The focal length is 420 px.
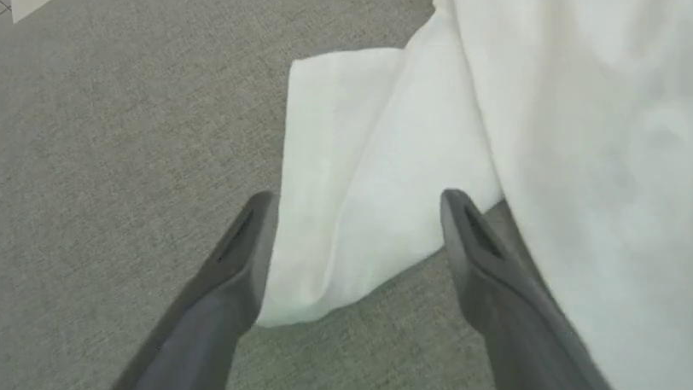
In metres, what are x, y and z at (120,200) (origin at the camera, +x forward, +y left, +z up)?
(0.161, 0.088, -0.002)

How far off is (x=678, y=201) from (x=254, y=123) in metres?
0.144

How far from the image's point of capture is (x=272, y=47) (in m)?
0.177

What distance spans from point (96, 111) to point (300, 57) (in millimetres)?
97

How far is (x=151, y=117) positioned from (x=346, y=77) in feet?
0.279

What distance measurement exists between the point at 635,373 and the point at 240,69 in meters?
0.172

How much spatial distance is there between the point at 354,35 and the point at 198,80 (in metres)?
0.070

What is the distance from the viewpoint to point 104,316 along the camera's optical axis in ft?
0.474

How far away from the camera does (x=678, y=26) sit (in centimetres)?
13.2

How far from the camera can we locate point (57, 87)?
199mm

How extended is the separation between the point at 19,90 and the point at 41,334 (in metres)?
0.133

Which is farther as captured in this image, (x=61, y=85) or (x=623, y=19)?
(x=61, y=85)

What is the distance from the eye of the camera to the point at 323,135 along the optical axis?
0.503ft

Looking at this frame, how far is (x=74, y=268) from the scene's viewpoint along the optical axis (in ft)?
0.505

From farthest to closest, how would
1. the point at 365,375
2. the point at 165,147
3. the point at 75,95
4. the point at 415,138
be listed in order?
1. the point at 75,95
2. the point at 165,147
3. the point at 415,138
4. the point at 365,375

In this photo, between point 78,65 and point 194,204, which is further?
point 78,65

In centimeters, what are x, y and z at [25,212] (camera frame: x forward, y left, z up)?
(17.0, 13.4, -0.7)

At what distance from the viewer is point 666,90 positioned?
0.130m

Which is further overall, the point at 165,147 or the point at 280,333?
the point at 165,147

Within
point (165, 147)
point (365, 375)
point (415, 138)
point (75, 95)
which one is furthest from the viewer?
point (75, 95)

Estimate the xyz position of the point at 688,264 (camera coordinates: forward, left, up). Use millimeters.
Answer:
(120, -98, -20)

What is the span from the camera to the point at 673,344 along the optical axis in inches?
4.53

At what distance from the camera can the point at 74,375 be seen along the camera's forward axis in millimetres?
139
